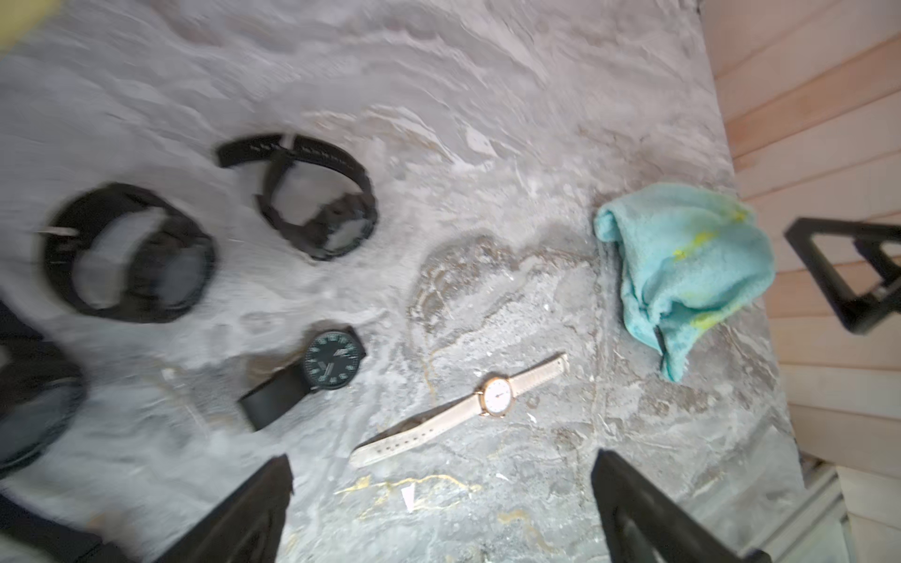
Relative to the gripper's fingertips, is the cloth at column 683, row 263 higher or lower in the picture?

higher

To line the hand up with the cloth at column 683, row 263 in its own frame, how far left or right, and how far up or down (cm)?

23.3 to the right, then 3.0 down

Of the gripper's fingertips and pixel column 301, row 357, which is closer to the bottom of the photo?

the gripper's fingertips

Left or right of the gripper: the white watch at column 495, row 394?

right

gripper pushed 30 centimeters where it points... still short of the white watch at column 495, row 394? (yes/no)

no

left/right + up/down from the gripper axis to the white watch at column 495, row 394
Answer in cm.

4.7 to the right, then 11.4 down

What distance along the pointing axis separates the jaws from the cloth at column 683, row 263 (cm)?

21.9

